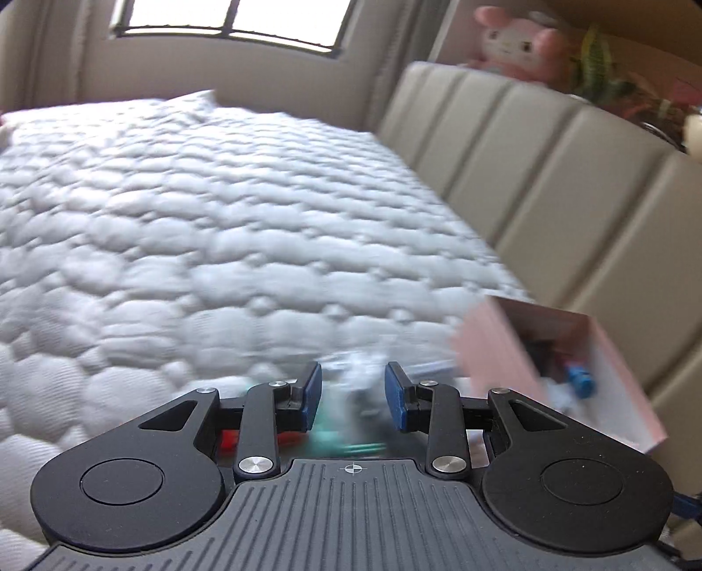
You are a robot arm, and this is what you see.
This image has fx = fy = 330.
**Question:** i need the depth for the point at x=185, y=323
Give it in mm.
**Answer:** 243 mm

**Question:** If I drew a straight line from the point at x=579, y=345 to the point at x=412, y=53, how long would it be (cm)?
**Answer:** 171.2 cm

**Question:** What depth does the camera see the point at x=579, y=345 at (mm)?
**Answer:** 349 mm

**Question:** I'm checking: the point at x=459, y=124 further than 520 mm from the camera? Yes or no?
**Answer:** Yes

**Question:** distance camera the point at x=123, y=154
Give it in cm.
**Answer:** 44.7 cm

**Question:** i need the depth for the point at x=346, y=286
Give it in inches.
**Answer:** 13.6 in

